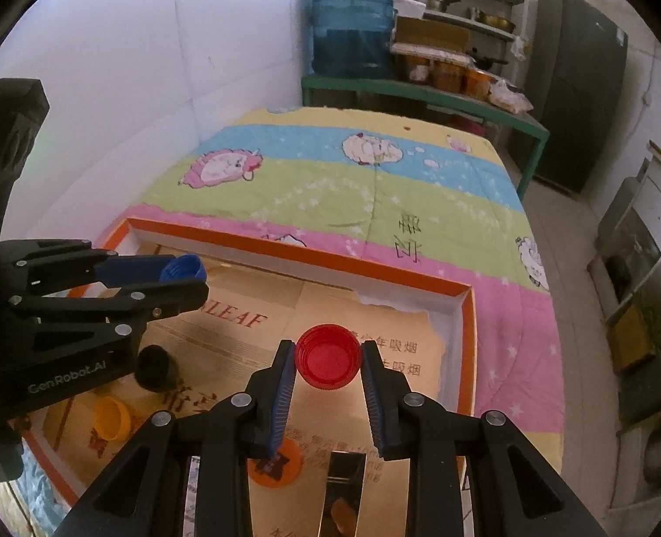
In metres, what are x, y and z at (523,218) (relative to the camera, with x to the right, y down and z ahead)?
(0.233, -0.062, 0.263)

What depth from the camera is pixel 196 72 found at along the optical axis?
327mm

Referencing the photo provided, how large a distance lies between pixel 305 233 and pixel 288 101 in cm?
64.7

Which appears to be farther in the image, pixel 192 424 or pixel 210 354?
pixel 210 354

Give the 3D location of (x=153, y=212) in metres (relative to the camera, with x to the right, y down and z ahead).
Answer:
(-0.203, -0.066, 0.260)

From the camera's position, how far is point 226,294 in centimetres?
18.8

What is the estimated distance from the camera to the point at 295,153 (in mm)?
336

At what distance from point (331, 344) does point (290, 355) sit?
0.066ft

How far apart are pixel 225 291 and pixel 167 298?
0.073m

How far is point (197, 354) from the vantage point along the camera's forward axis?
0.510 feet

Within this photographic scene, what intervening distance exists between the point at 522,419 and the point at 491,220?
0.676ft

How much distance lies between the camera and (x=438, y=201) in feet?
0.884

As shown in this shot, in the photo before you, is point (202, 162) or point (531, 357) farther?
point (202, 162)

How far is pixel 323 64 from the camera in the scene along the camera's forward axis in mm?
698

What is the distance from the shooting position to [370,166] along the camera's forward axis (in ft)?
1.023

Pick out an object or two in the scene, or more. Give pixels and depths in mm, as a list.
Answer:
- red cap (327, 362): 110 mm

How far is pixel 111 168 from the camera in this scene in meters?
0.247

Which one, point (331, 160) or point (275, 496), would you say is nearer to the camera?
point (275, 496)
